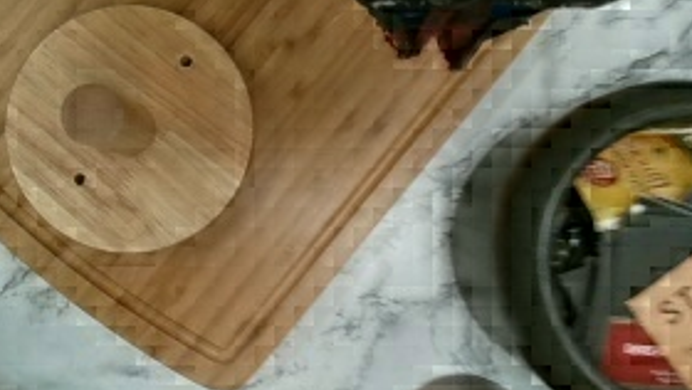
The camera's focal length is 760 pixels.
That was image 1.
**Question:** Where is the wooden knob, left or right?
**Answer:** left

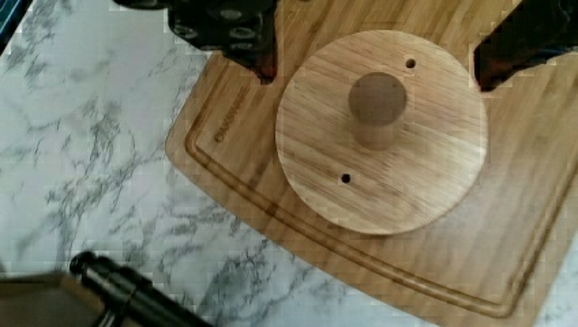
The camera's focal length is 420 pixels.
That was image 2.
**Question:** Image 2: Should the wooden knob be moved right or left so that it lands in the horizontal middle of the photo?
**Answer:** left

